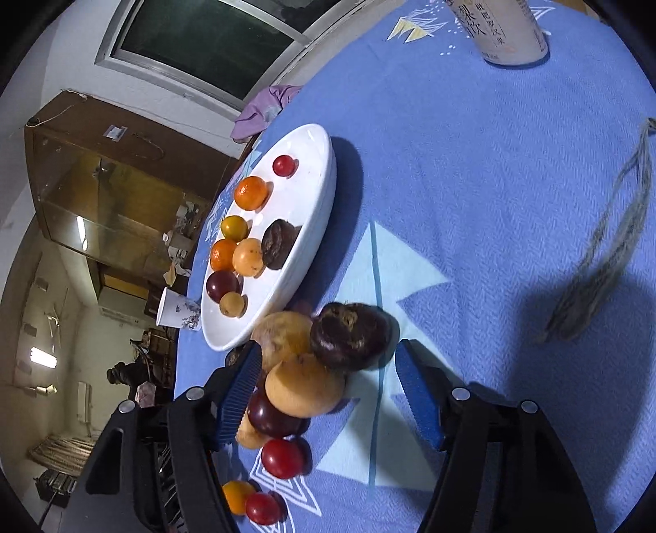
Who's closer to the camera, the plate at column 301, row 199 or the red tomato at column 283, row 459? red tomato
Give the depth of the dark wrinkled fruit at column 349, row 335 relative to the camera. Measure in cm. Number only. 11.7
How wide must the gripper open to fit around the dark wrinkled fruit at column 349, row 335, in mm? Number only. 40
